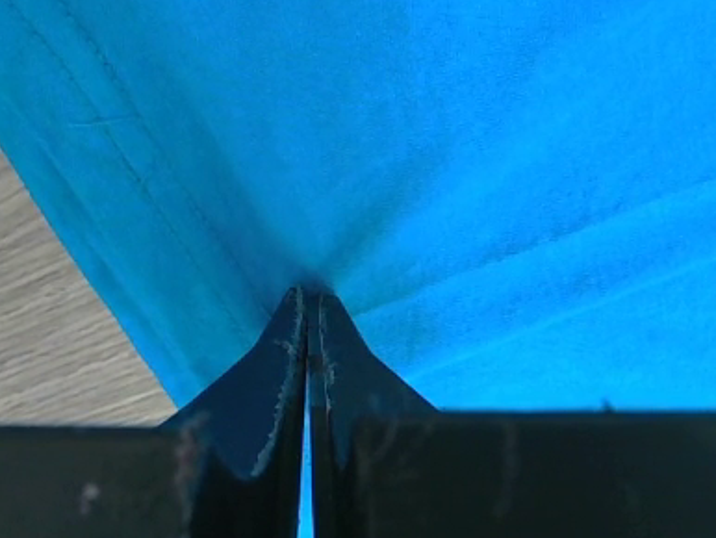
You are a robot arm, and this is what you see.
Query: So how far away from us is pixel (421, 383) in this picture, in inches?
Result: Estimated at 6.6 inches.
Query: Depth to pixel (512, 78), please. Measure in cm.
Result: The depth is 12.7 centimetres.
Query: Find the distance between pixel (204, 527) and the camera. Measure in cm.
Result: 3.8 centimetres from the camera.
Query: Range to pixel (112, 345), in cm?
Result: Approximately 16.0 centimetres.
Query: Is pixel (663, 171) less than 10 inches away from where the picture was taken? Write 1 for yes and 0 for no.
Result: 1
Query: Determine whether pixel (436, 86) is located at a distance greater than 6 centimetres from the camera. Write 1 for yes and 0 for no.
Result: 1
